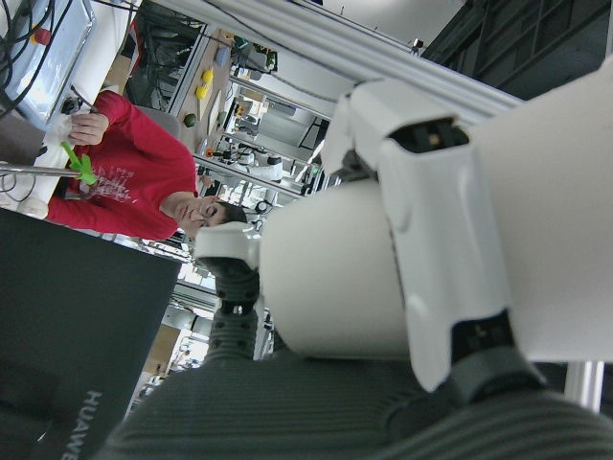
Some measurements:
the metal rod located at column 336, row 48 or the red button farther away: The red button.
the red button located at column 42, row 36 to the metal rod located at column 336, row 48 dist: 54.1 centimetres.
